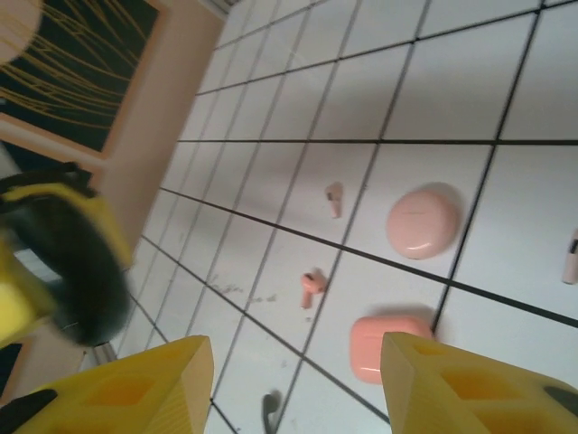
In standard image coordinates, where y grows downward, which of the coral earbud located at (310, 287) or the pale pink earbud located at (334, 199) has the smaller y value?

the pale pink earbud

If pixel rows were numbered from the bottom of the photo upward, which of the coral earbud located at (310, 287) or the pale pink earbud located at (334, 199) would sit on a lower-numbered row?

the coral earbud

